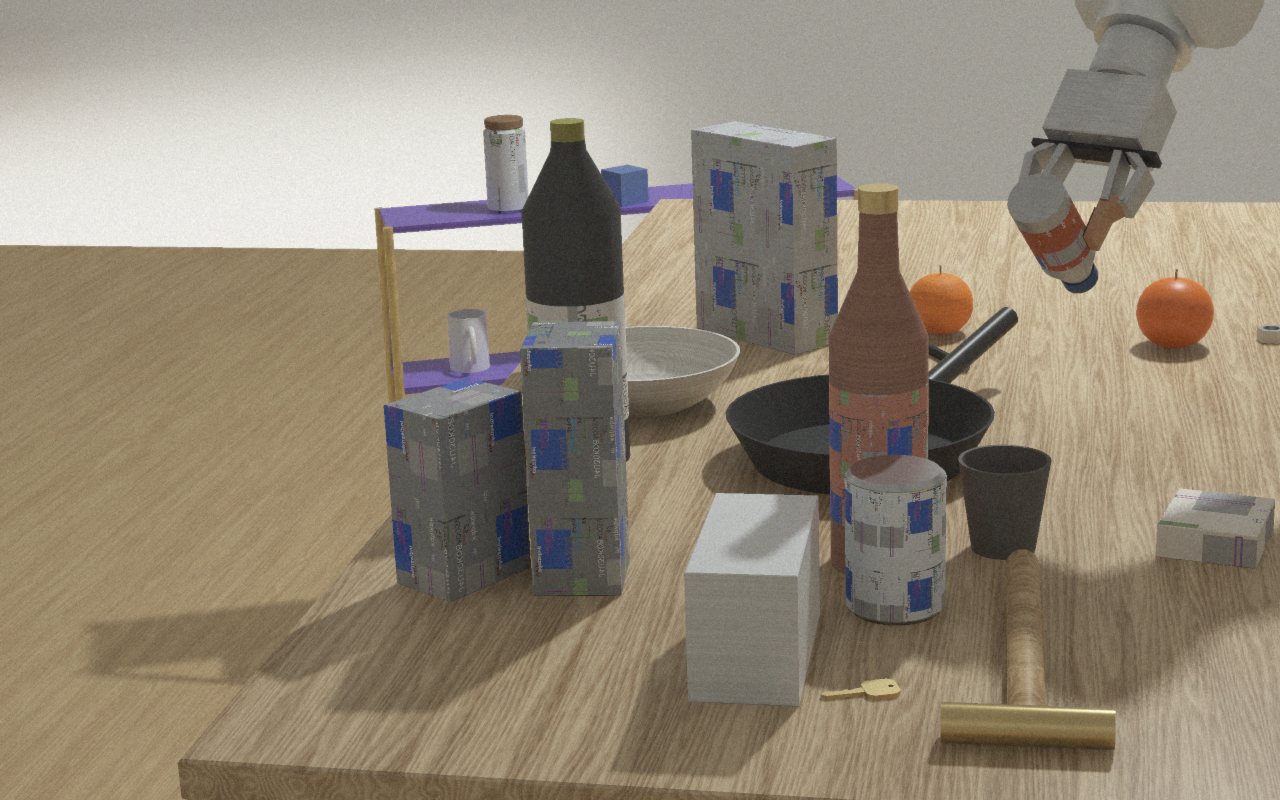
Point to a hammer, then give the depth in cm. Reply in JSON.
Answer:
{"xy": [1026, 685], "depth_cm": 139.0}

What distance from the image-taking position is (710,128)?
2.280 meters

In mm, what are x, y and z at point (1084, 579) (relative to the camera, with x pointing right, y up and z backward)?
(341, -138, -1622)

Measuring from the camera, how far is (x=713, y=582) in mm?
1412

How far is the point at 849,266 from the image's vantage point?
101.91 inches

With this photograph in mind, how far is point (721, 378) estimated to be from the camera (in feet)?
6.661

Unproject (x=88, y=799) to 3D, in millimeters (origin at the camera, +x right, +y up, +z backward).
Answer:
(-850, -616, -3255)

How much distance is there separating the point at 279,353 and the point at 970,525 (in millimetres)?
4128

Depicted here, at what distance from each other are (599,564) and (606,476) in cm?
7.2

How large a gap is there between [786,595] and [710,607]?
52 mm

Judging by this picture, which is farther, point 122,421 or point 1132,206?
point 122,421

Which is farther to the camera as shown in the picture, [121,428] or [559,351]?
[121,428]

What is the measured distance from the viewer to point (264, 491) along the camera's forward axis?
4.575 m

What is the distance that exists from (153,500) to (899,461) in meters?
3.231

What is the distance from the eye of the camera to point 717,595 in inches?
55.66

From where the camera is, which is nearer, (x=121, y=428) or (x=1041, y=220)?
(x=1041, y=220)

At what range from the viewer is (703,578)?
1412 millimetres

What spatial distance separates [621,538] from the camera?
1627 mm
